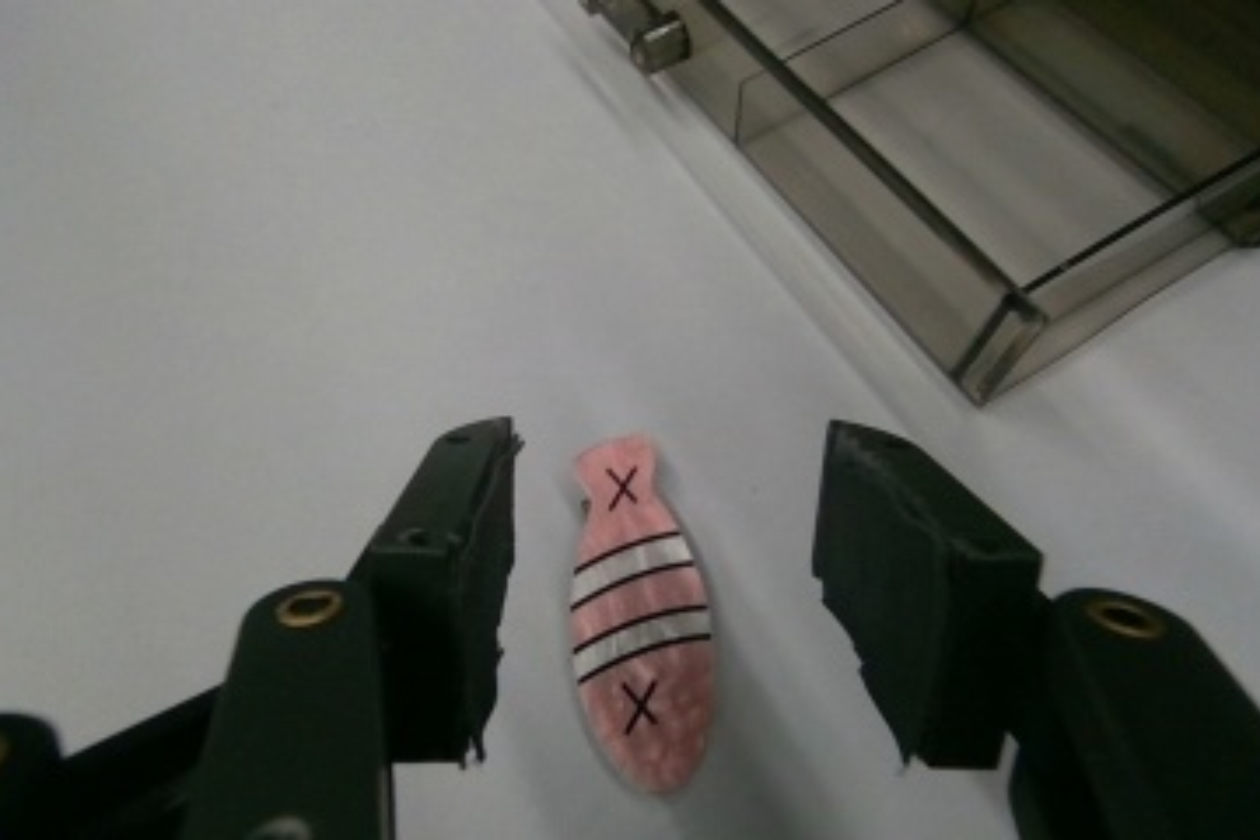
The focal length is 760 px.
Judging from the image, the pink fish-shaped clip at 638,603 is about 6 cm long.
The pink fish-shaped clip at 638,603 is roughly 2 cm across.
